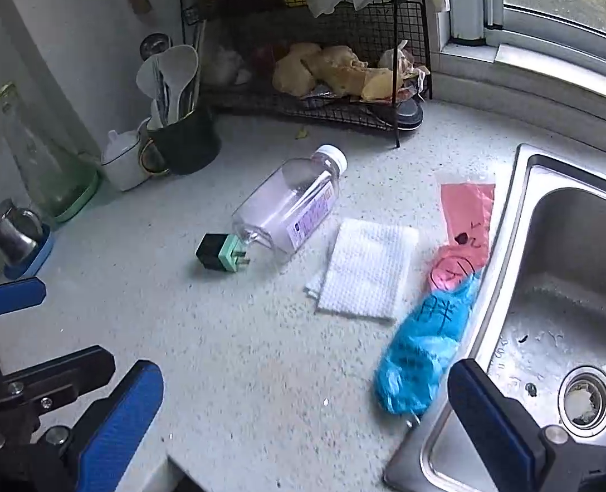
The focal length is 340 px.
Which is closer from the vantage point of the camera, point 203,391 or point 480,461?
point 480,461

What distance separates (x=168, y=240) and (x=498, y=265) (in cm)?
35.8

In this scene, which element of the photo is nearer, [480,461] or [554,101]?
[480,461]

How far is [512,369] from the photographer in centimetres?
37.1

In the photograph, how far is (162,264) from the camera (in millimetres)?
364

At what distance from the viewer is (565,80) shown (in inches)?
11.99

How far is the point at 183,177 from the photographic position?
468mm

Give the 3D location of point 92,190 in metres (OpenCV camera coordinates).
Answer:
(-0.372, -0.102, 0.513)

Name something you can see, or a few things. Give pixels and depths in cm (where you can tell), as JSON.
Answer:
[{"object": "black wire rack", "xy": [321, 68]}, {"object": "folded white paper towel", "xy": [369, 269], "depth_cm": 29.3}, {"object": "dark utensil holder", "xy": [185, 138], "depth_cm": 43.0}, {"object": "clear plastic bottle", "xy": [288, 207]}, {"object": "crumpled blue plastic bag", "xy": [421, 352], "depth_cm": 22.0}, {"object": "small black-and-green plug adapter", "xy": [221, 255], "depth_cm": 31.5}]

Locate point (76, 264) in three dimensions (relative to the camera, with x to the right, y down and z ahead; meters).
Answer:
(-0.327, 0.022, 0.412)

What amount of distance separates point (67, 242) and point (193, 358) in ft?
1.149

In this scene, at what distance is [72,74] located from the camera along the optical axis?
390 mm

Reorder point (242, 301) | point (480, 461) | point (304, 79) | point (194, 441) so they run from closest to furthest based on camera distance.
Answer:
point (480, 461), point (194, 441), point (242, 301), point (304, 79)

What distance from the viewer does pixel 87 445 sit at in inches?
2.39

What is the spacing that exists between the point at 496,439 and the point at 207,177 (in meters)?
0.448

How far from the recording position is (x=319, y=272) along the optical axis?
307mm

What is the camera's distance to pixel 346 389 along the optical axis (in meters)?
0.235

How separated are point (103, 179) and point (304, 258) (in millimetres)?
451
